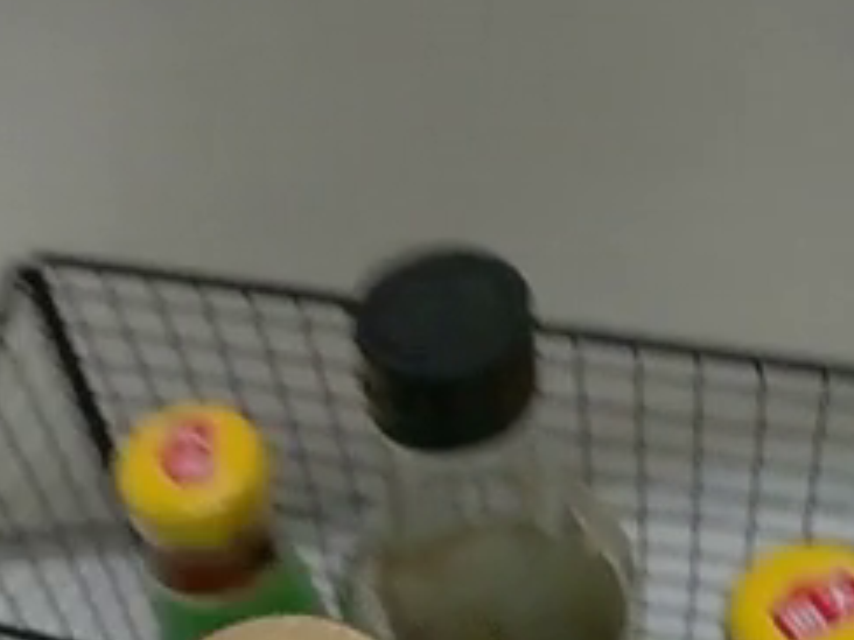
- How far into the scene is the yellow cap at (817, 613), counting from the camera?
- ~25.4 cm
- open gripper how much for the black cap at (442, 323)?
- ~2.8 cm
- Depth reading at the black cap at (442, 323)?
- ~23.0 cm
